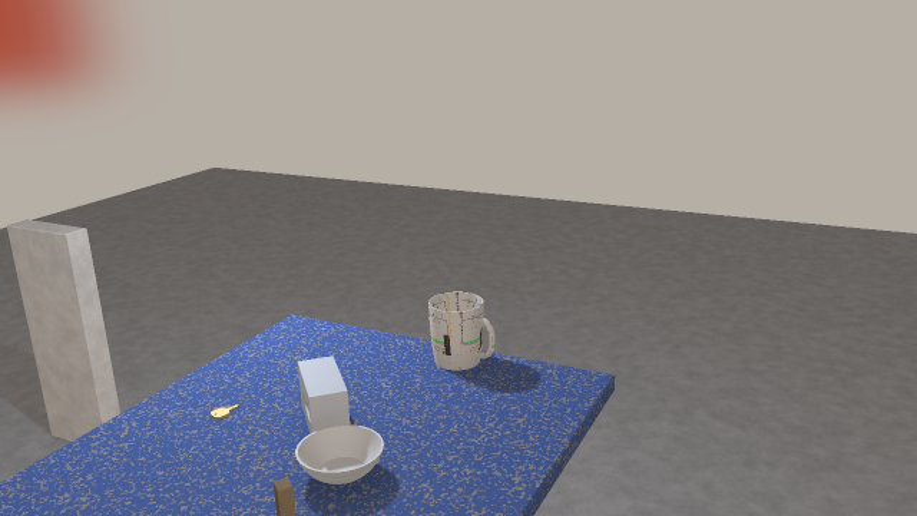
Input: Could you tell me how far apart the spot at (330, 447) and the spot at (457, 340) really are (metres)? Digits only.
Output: 0.301
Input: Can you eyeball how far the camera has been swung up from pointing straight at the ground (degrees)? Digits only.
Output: 71
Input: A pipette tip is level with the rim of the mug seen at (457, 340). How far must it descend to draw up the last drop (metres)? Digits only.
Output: 0.103
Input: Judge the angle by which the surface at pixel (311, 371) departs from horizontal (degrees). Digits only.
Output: 0
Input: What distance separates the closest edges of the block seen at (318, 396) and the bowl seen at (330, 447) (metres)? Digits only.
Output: 0.022
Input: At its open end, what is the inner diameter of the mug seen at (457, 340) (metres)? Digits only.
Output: 0.087
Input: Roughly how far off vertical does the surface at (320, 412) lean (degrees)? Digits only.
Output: 0
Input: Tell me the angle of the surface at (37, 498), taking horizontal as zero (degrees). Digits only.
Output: 0
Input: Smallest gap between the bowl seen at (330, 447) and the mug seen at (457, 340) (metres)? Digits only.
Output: 0.257
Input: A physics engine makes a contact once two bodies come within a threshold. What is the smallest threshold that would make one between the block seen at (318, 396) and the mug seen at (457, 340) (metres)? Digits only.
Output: 0.181
